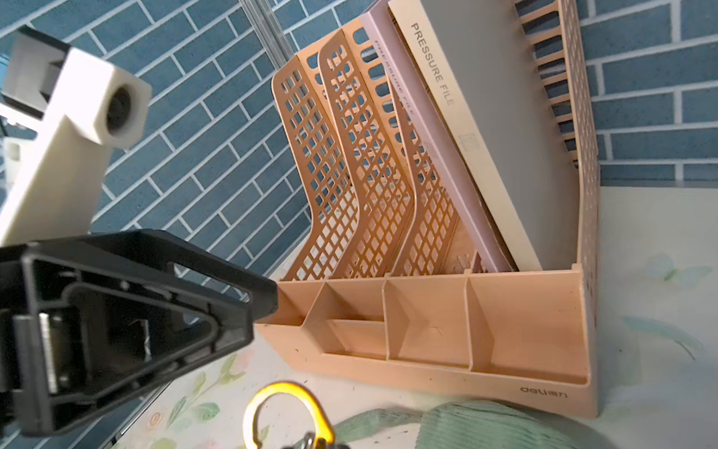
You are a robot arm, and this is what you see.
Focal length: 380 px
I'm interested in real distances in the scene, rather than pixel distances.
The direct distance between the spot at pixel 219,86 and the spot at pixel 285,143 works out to 17.1 cm.
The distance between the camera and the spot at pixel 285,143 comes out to 79.4 cm.
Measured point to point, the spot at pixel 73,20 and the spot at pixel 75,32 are 1.6 cm apart.
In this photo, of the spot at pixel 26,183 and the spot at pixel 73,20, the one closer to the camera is the spot at pixel 26,183.
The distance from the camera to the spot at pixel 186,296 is 14.4 cm.
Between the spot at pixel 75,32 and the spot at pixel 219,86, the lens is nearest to the spot at pixel 75,32.
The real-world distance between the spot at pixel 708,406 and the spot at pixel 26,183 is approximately 43.6 cm.
